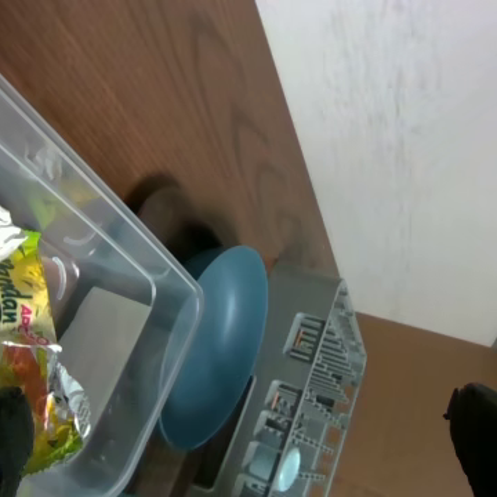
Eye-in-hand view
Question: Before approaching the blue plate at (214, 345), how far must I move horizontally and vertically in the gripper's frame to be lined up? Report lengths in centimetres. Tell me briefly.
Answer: Move the gripper 2.7 cm left and 25.1 cm down.

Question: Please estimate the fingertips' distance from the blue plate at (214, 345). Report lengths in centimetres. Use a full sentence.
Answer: Measured from the fingertips, the blue plate is 42.4 cm away.

